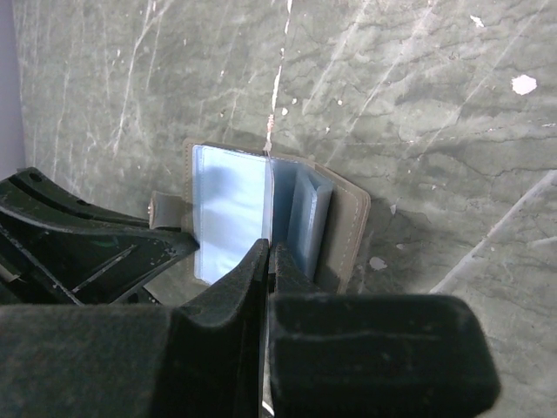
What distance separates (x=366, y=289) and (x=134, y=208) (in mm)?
241

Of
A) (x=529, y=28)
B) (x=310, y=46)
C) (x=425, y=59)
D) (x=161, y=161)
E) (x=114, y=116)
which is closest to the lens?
(x=529, y=28)

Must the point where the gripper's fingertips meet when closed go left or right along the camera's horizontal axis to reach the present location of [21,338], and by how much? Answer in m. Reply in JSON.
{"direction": "left", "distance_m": 0.021}

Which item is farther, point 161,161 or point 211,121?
point 161,161

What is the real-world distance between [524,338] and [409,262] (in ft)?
0.17

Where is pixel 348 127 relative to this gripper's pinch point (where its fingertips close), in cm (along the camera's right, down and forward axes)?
(3.4, -5.6, 1.9)

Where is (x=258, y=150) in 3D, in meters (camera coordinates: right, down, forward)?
(-0.017, -0.034, 0.210)

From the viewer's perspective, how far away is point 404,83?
148 millimetres

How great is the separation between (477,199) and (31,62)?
555mm

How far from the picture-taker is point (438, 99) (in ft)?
0.46

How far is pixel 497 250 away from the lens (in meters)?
0.13

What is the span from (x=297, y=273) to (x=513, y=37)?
0.11 metres

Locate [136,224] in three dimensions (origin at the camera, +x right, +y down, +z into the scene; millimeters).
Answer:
(-100, 12, 229)

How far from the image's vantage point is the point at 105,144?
1.130 ft

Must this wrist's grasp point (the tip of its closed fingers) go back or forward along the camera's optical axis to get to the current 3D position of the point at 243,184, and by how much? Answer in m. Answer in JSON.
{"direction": "forward", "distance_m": 0.045}

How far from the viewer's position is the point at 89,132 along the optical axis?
368mm

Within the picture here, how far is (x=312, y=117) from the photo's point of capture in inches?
7.13

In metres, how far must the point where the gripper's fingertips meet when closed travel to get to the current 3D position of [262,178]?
0.05

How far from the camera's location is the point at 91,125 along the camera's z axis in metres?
0.36

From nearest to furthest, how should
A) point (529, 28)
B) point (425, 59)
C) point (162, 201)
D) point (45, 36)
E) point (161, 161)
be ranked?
point (529, 28) < point (425, 59) < point (162, 201) < point (161, 161) < point (45, 36)

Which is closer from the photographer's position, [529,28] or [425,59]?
[529,28]

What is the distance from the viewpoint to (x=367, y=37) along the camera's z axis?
156 mm

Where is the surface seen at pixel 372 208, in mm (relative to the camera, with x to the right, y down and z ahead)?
(43, 1, 166)

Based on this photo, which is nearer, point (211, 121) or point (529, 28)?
point (529, 28)

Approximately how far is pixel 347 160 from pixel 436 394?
15.0 centimetres

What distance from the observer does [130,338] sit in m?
0.03

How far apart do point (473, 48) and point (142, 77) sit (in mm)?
249
